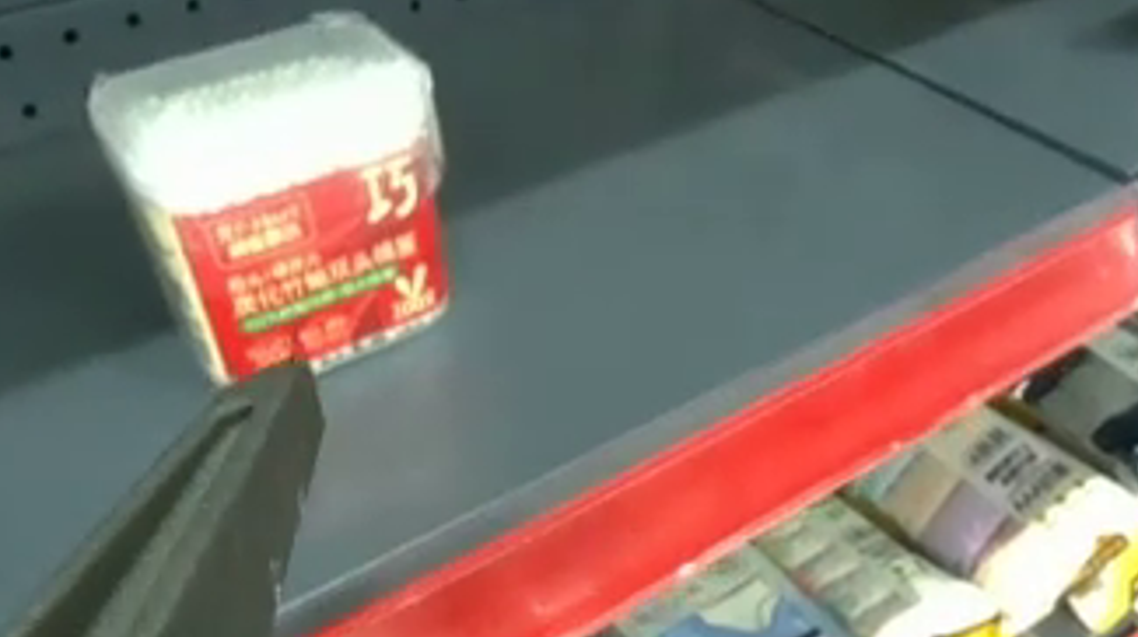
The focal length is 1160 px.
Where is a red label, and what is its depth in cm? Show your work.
Pixel: (316, 260)
Edge pixels: (198, 304), (437, 235)
Apparent size = sqrt((437 - 198)**2 + (304 - 235)**2) = 249 px
Actual size ~ 7.5 cm
Depth = focal length * actual size / apparent size = 1160 * 7.5 / 249 = 34.9 cm
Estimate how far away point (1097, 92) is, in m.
0.509
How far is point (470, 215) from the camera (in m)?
0.450
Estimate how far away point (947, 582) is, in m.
0.802
